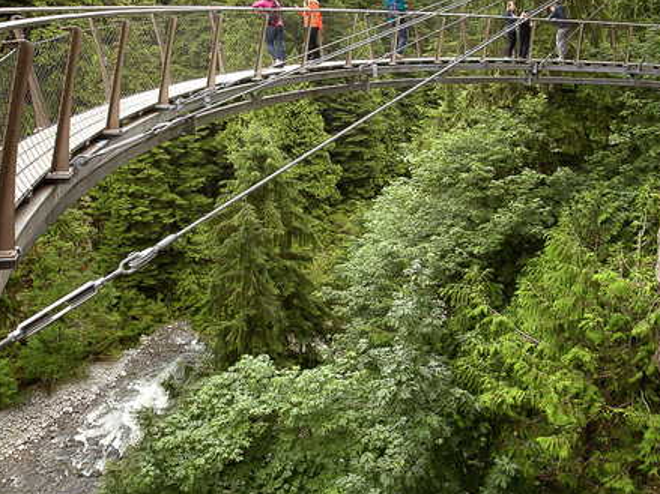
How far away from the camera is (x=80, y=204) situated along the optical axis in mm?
20577

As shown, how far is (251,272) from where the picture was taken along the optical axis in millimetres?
14420

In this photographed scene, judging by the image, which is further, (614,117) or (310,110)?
(310,110)

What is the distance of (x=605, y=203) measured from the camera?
420 inches

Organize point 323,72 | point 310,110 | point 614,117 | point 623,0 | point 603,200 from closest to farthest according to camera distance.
point 323,72 → point 603,200 → point 614,117 → point 623,0 → point 310,110

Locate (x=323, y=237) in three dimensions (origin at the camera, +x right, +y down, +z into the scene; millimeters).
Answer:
(-223, -355, 23649)

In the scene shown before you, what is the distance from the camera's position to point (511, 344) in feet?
26.6

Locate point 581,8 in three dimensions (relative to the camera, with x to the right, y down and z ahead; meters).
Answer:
(4.93, -4.70, 12.69)

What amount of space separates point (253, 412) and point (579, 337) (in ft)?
14.3

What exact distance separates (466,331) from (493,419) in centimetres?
157

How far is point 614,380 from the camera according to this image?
7.95m

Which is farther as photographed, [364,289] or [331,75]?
[364,289]

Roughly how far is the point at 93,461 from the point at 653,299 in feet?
38.5

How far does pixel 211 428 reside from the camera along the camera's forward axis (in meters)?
9.09

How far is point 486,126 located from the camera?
13564mm

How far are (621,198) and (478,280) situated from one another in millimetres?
2661

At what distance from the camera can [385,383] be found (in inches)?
332

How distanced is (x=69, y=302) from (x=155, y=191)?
62.7 feet

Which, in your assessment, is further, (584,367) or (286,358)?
(286,358)

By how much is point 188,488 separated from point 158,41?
5767mm

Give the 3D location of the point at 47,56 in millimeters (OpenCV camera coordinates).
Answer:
(-1756, -1187, 3993)

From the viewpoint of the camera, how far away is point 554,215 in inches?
464

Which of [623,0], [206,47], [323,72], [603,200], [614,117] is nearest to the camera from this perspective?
[206,47]
